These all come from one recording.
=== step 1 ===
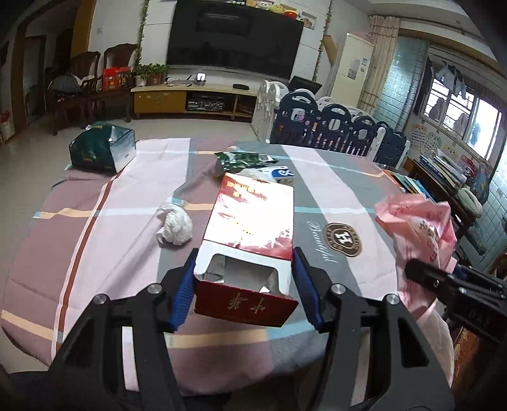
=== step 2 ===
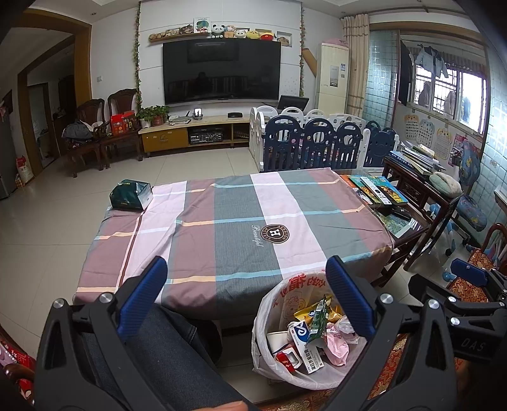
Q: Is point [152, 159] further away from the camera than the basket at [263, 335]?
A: Yes.
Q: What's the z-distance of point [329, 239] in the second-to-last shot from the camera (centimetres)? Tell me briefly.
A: The depth is 30.9 centimetres.
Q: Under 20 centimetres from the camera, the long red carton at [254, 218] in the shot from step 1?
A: Yes.
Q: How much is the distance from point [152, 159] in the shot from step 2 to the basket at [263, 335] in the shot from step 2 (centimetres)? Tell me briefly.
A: About 251.9 centimetres, straight-line.
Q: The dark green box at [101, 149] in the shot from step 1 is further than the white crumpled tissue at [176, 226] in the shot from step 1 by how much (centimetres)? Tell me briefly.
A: I'd say 7.1 centimetres.
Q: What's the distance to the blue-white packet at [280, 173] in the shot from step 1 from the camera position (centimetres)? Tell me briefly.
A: Maybe 40.5 centimetres.
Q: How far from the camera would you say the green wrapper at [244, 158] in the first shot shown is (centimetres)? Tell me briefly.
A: 39.0 centimetres or so.
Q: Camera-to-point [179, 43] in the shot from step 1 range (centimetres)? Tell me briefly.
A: About 171.1 centimetres.
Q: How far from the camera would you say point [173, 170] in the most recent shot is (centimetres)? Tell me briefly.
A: It's about 205.5 centimetres away.
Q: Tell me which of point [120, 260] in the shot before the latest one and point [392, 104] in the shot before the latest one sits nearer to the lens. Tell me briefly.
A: Point [120, 260] in the shot before the latest one is in front.
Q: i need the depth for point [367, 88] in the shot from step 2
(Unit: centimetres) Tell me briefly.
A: Roughly 228.5 centimetres from the viewpoint.
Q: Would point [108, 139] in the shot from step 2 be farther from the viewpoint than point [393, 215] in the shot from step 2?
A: Yes.
